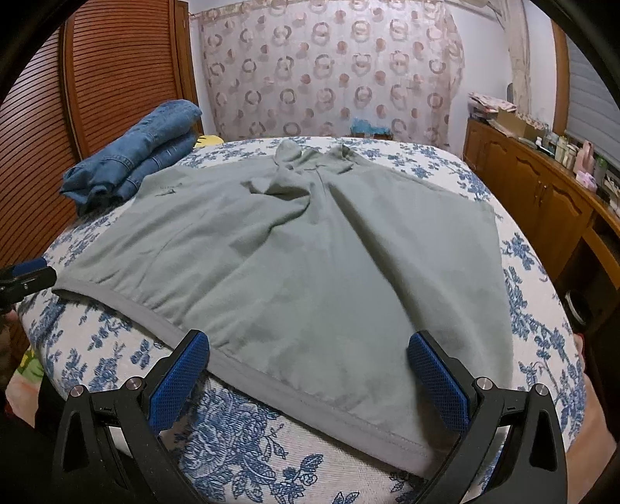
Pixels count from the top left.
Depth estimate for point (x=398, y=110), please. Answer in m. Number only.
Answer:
1.587
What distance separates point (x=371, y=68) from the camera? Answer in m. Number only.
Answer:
1.398
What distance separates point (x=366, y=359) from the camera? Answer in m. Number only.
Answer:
0.102
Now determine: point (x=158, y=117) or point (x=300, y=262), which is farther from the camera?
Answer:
point (x=158, y=117)
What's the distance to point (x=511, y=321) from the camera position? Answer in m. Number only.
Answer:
0.104
